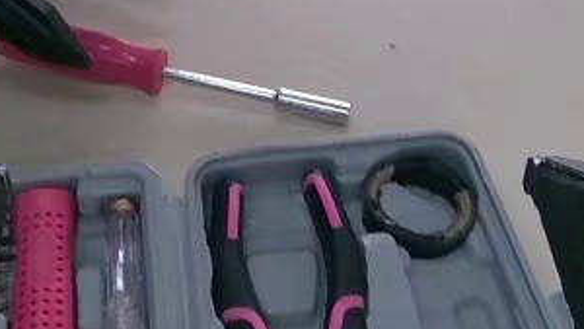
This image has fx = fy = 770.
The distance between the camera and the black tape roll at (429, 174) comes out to 30.6 cm.
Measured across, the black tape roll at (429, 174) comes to 4.4 cm.
